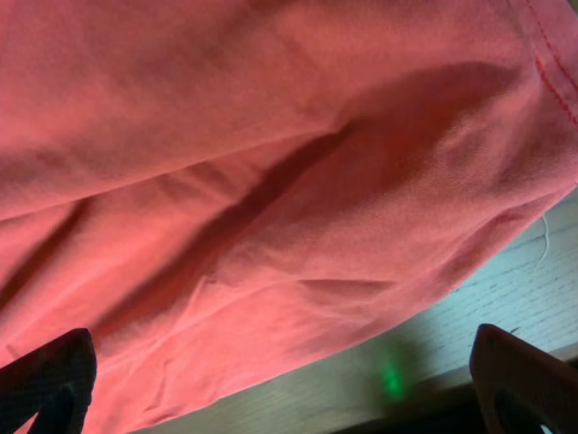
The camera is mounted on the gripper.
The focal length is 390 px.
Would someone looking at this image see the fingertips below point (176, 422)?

No.

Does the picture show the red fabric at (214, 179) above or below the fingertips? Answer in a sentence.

In the picture, the red fabric at (214, 179) is above the fingertips.

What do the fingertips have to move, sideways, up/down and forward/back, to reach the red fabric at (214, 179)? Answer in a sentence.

From the current fingertip position, the red fabric is reached by moving 3.1 centimetres to the left, 1.0 centimetres up and 10.4 centimetres forward.

